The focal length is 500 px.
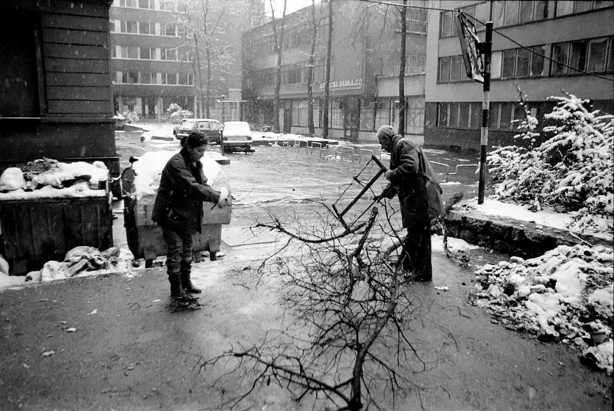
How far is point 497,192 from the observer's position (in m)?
8.62

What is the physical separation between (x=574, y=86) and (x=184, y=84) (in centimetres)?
4741

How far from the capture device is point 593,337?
13.6ft

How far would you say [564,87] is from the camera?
83.8ft

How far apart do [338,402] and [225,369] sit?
94 centimetres

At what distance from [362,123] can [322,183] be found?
86.9 feet

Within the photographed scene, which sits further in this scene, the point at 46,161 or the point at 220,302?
the point at 46,161

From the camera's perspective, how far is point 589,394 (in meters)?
3.54

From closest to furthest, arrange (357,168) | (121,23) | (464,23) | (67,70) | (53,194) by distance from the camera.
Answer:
(53,194) < (464,23) < (67,70) < (357,168) < (121,23)

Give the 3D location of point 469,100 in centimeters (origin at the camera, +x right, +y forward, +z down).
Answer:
(1005, 3091, -651)

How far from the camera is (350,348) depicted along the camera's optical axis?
3.47 meters

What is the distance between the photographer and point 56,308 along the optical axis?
507 centimetres

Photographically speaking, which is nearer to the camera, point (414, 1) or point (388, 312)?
point (388, 312)

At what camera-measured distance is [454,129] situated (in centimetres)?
3206

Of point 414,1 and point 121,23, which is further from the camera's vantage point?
point 121,23

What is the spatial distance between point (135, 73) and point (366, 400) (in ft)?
204

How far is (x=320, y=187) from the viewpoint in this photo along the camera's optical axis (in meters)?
14.7

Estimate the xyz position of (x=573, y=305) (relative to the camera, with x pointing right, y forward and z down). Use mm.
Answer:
(2441, 4578, 922)

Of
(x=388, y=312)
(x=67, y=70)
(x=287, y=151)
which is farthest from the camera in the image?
(x=287, y=151)

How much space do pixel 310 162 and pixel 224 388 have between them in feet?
63.2

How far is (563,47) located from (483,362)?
26.5 meters

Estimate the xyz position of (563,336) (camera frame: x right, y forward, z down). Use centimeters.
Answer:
(225, 438, 115)

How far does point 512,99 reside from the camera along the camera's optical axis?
28.1 meters
